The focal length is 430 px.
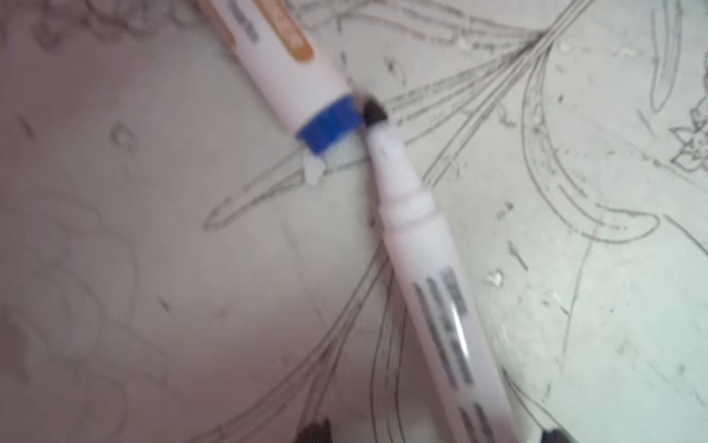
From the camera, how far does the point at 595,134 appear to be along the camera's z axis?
9.3 cm

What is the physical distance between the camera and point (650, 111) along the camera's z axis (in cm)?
9.2

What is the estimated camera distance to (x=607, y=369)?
0.322 ft

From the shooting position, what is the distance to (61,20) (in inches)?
3.65

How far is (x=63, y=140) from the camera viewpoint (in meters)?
0.095

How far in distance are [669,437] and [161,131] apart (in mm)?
137

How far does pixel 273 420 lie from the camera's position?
10.0cm

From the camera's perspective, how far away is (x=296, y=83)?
8.8 centimetres

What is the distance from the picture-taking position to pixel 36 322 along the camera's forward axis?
0.099m

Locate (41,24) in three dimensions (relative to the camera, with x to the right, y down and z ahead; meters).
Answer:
(-0.057, -0.035, 0.093)

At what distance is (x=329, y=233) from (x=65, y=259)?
0.051 meters

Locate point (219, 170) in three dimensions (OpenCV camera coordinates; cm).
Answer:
(-2.6, -1.0, 9.5)

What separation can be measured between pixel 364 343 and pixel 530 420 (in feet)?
0.145

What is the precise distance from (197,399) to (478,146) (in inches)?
3.09

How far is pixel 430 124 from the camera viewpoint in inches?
3.66

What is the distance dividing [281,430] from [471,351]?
45 mm

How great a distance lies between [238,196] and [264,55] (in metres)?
0.027

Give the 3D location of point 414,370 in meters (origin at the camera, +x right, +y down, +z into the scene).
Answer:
(0.014, 0.031, 0.098)
